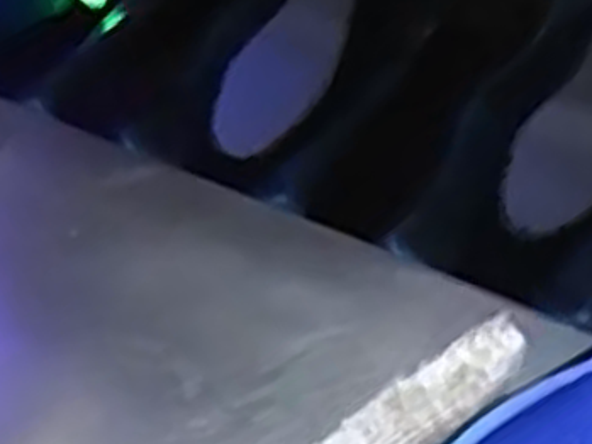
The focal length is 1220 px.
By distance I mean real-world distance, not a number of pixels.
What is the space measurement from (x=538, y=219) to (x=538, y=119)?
63 mm

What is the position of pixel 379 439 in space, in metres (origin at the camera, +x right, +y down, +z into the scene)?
(0.022, 0.059, 0.329)

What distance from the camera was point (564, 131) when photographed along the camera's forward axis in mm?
753

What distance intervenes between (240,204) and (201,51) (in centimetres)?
20.8

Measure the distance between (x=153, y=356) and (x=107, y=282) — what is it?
0.055 metres

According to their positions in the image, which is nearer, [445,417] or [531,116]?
[445,417]

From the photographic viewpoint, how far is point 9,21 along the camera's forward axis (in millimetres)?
930

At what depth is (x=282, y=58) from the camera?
2.675 ft

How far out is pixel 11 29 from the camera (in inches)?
36.60

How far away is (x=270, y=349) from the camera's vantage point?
629mm

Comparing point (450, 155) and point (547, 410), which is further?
point (450, 155)

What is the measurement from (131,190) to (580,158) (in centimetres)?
27.1

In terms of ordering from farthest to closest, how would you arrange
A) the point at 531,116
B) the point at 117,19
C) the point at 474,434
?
the point at 117,19, the point at 531,116, the point at 474,434

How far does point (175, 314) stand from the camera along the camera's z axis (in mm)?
648

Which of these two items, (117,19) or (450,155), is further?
(117,19)

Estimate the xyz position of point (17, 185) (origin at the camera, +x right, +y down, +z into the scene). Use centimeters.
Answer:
(-16.3, -2.1, 70.7)

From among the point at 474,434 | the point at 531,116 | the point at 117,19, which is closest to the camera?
the point at 474,434

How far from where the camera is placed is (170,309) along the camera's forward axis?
25.60 inches

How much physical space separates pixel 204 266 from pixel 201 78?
218 mm

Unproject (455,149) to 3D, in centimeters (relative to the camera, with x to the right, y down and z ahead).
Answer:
(10.1, -4.5, 78.3)

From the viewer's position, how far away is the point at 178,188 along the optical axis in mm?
700

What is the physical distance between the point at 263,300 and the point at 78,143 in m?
0.164

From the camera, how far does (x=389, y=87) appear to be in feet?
2.755
